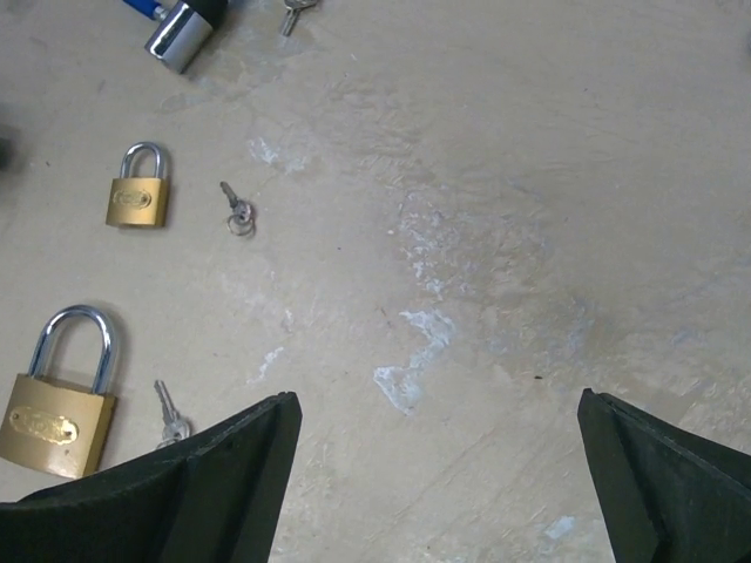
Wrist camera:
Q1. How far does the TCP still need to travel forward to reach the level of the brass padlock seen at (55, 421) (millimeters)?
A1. 90 millimeters.

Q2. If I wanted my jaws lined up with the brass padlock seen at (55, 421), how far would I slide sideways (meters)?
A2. Left 0.233 meters.

